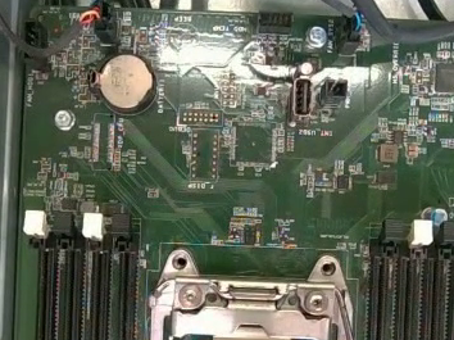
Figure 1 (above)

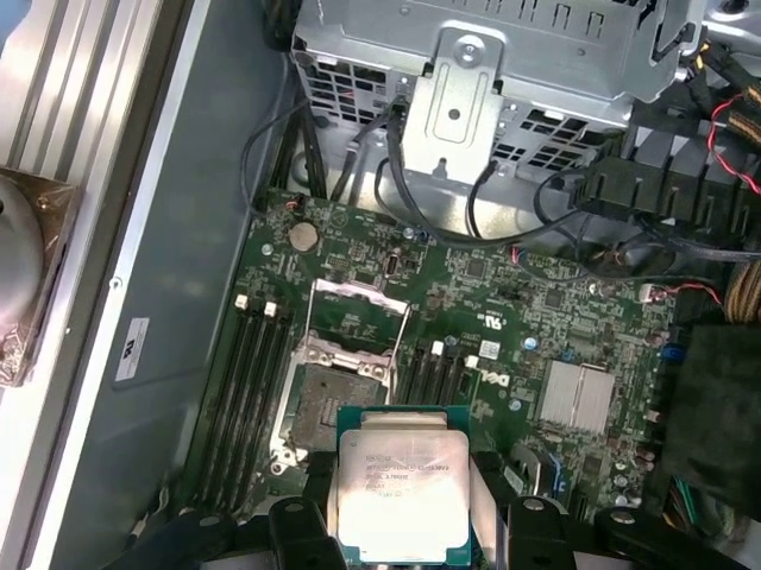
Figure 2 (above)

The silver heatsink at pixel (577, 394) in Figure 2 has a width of 1.8 inches.
